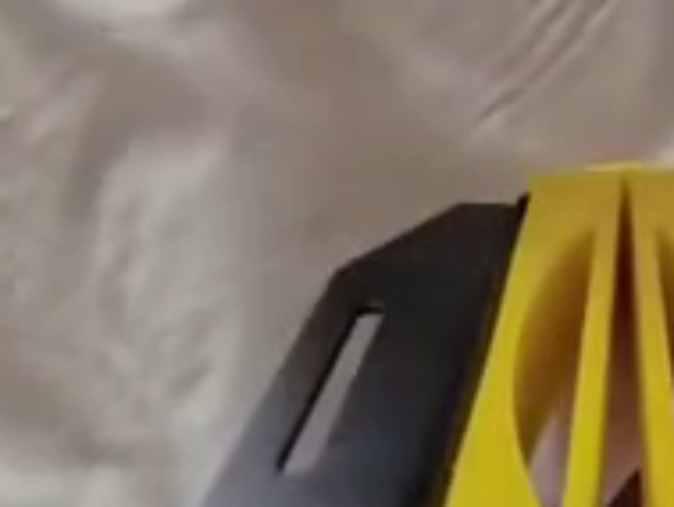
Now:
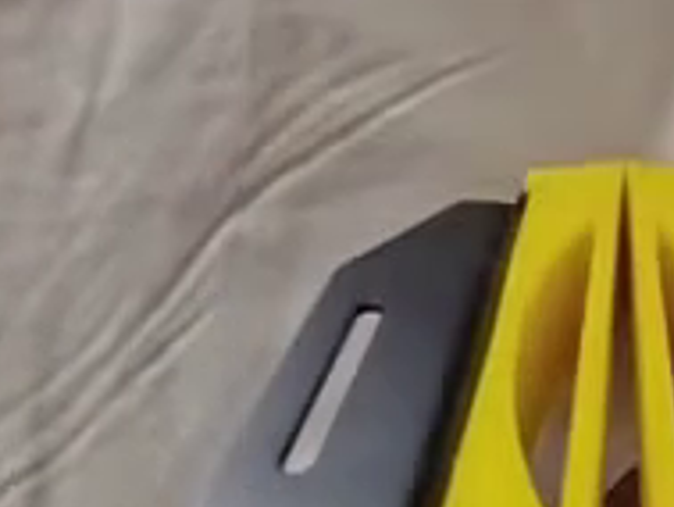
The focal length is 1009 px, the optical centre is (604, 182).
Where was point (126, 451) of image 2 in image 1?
[612, 66]
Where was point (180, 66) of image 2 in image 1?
out of view
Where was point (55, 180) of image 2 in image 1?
out of view
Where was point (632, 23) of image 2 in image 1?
out of view
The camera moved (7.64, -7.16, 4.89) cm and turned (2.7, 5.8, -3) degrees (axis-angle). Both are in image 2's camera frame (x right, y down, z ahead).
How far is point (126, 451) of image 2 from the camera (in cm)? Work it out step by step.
In image 1: (612, 66)
Lens distortion: too large to triangulate
Depth ≈ 18.9 cm
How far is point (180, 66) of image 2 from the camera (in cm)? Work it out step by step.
In image 1: out of view, so can't triangulate
Depth ≈ 21.8 cm
